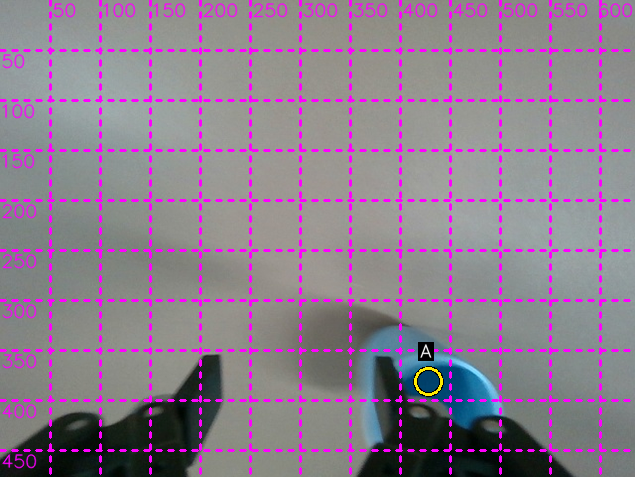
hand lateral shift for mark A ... right 8.6 centimeters
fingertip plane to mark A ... 9.9 centimeters
